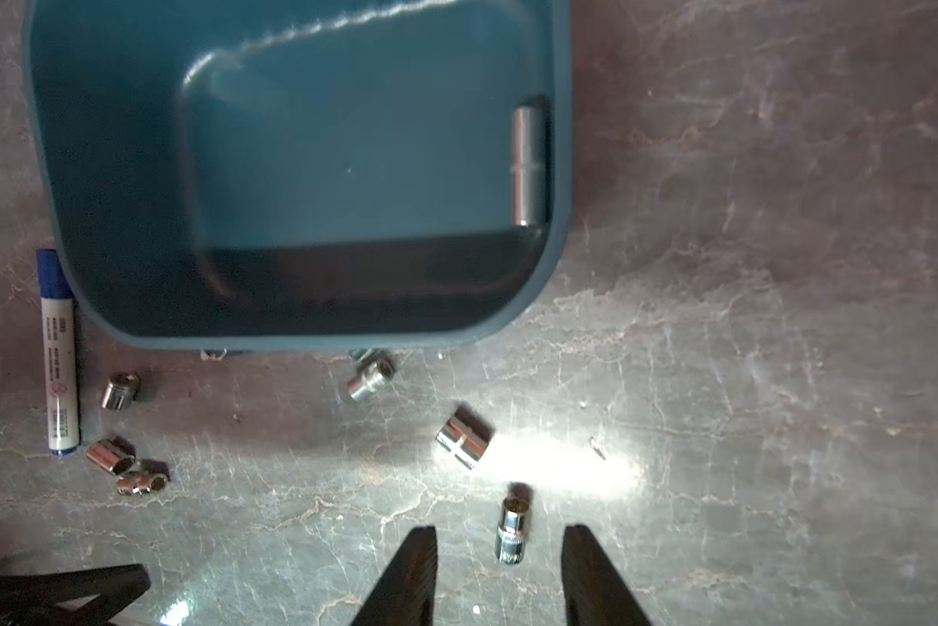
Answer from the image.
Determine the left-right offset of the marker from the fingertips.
left by 318 millimeters
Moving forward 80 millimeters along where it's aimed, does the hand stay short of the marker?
yes
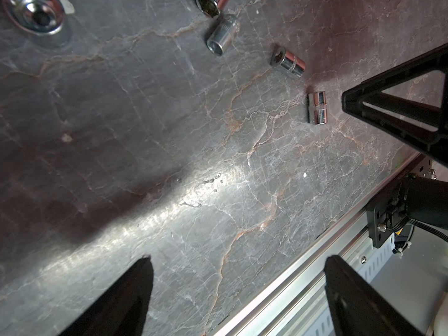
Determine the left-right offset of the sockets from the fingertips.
right by 78 millimeters
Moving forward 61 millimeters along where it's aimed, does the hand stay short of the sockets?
yes
